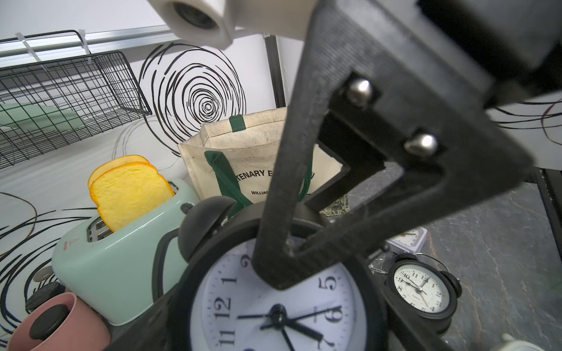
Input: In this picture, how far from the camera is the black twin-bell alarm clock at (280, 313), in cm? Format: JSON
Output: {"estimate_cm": 6.9}
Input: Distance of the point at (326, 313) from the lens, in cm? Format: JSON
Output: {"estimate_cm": 7.0}
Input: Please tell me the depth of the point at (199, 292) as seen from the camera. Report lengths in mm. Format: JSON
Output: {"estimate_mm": 73}
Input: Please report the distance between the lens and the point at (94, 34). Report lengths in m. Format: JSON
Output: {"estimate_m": 0.359}
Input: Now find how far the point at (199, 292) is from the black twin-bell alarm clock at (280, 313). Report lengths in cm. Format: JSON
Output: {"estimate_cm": 3.1}
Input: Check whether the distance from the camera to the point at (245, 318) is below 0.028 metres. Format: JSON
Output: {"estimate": false}
